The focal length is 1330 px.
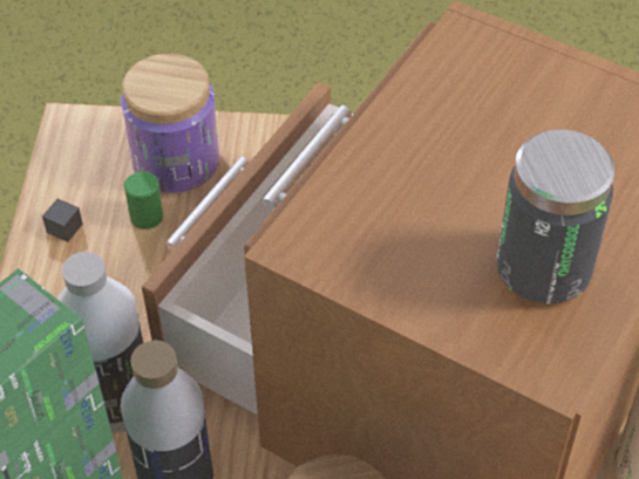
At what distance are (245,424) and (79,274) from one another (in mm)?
207

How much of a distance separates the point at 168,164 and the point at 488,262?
40.8 cm

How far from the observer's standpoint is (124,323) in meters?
0.962

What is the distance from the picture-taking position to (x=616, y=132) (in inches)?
36.08

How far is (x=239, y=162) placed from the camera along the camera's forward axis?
1136 mm

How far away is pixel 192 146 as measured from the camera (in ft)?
3.803

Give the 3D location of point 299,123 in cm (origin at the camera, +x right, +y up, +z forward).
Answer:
(-1.7, 9.6, 110.2)

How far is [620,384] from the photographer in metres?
0.904

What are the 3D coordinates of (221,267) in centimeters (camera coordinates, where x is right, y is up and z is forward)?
(-7.9, -2.3, 106.4)

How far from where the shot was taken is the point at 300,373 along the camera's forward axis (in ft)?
3.020

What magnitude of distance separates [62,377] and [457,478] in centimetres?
28.9

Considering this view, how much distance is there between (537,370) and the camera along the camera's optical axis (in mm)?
797

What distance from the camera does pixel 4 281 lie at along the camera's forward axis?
763mm

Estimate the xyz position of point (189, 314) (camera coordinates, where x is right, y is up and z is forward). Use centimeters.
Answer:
(-9.8, -5.7, 100.5)

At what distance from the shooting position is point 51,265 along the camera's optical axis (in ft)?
3.791
